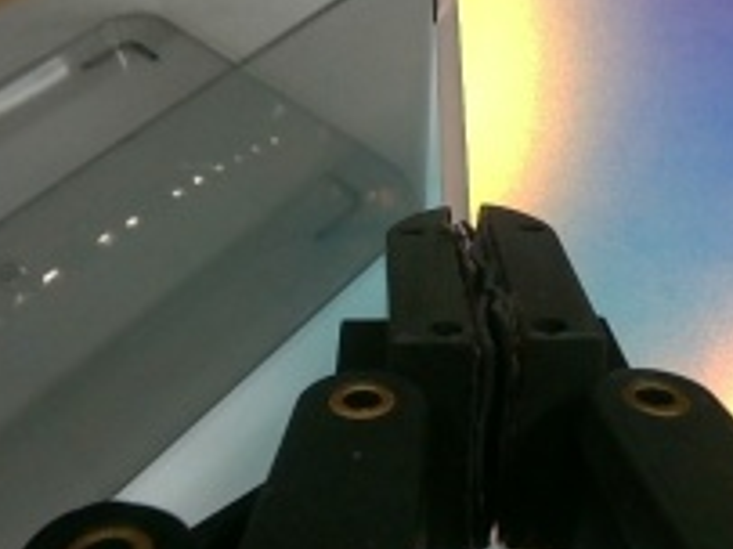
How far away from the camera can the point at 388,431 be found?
0.224ft

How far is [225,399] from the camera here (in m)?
0.22

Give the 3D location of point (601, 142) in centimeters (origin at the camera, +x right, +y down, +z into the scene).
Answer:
(3.9, -2.2, 12.8)

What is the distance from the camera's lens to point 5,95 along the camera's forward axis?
0.963 ft

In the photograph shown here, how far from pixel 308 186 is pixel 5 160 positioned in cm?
14.1

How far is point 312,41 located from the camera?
15.9cm

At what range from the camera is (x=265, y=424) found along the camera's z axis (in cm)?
21.2

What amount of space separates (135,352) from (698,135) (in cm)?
12.2

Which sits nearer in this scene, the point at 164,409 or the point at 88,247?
the point at 88,247

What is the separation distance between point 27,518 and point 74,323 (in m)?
0.06

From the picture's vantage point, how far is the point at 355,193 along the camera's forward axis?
0.682 feet

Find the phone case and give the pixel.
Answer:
(709,157)

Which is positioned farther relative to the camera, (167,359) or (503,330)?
(167,359)

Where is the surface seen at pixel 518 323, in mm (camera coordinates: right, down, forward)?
(15, 5, 79)

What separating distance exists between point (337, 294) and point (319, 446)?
0.546 feet

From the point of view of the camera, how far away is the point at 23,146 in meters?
0.28

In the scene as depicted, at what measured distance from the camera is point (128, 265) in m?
0.16

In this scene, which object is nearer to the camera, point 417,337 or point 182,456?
point 417,337
